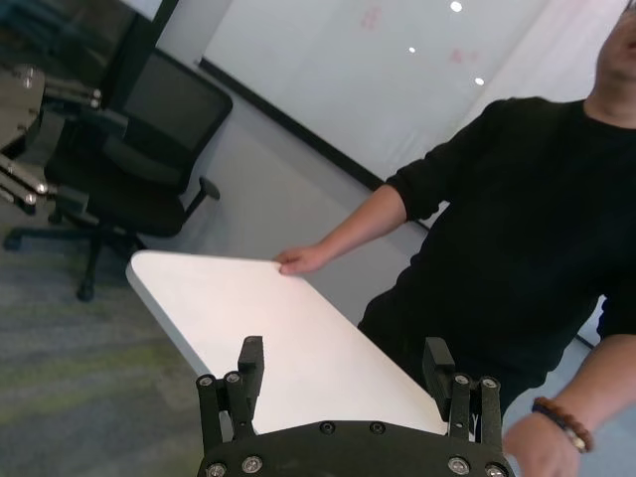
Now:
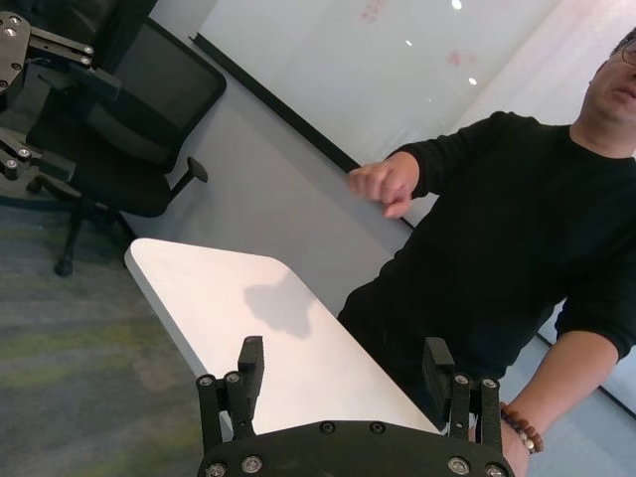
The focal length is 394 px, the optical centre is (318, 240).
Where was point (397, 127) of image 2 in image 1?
[403, 131]
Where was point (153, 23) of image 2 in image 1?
[160, 52]
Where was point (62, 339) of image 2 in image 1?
[86, 362]
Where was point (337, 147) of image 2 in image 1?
[345, 155]
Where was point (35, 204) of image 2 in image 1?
[56, 233]
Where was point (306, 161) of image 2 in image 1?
[315, 172]
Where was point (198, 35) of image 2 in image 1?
[202, 59]
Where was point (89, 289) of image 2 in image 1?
[111, 313]
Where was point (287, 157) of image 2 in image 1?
[297, 169]
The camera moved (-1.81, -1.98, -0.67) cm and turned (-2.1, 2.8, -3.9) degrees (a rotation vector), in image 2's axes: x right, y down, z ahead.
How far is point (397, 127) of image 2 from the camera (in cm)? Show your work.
In image 1: (403, 131)
Lens distortion: small
Corrected for the turn = (403, 131) rotated by (2.1, -2.8, 3.9) degrees = (392, 122)
Shift in x = 392 − 397 = -5 px, too small to triangulate
Depth ≈ 149.0 cm
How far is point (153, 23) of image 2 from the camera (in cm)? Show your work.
In image 1: (160, 52)
Lens distortion: small
Corrected for the turn = (160, 52) rotated by (2.1, -2.8, 3.9) degrees = (148, 18)
Shift in x = 148 − 153 = -5 px, too small to triangulate
Depth ≈ 182.7 cm
